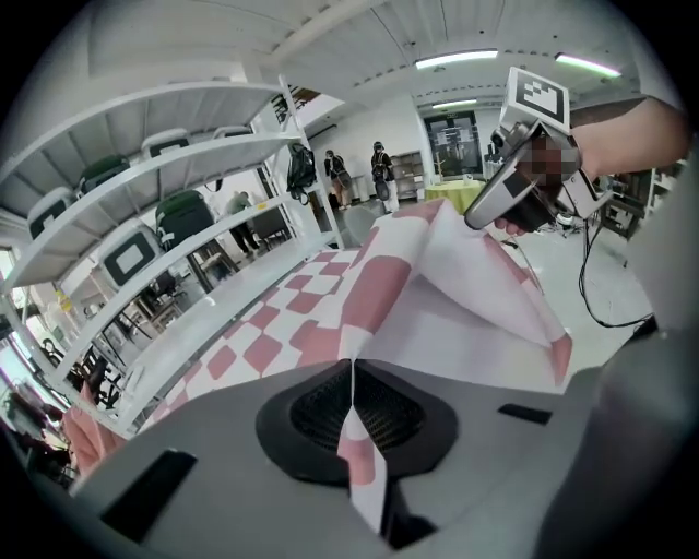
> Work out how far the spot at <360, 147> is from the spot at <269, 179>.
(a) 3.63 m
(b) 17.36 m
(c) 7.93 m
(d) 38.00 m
(a) 3.63 m
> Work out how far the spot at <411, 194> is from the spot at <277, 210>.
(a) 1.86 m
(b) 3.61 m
(b) 3.61 m
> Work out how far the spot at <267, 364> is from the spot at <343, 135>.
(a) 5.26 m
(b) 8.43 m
(a) 5.26 m
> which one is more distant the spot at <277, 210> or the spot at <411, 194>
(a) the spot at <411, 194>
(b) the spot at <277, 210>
(a) the spot at <411, 194>
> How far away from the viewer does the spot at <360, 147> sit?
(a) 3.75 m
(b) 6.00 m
(a) 3.75 m
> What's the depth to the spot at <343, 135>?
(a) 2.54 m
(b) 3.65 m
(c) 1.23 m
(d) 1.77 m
(b) 3.65 m
